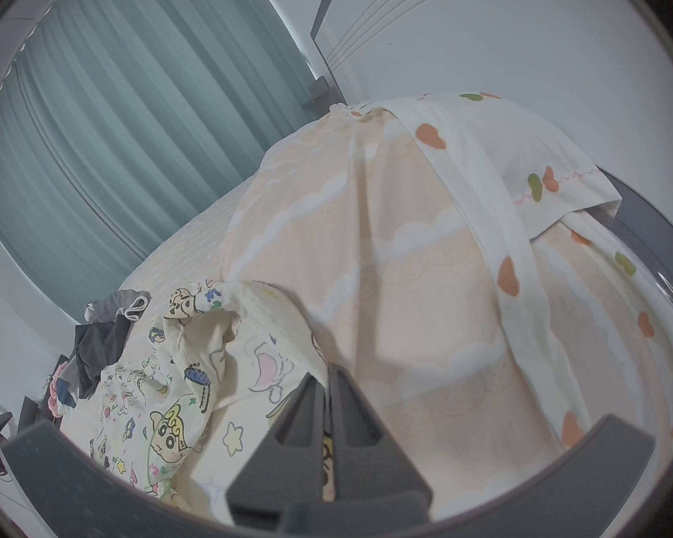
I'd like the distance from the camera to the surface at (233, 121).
94.0 cm
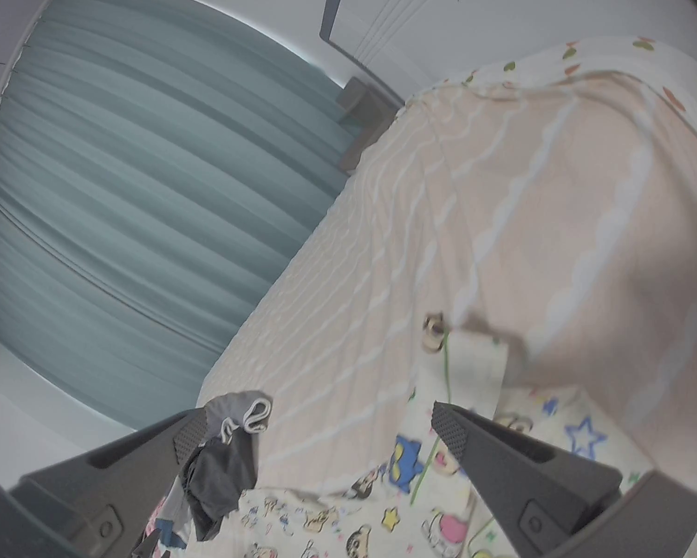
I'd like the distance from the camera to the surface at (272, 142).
110.4 cm
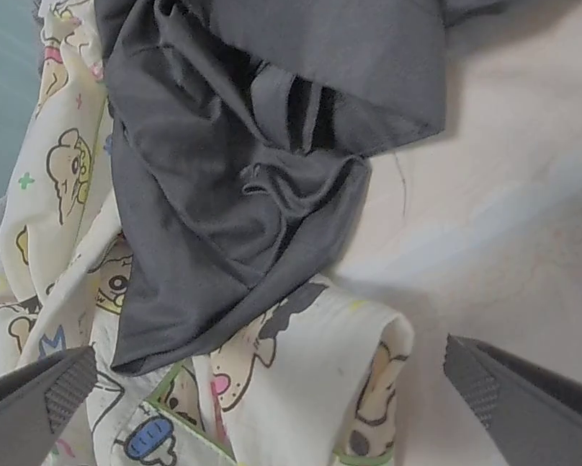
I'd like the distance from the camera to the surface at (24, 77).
103.8 cm
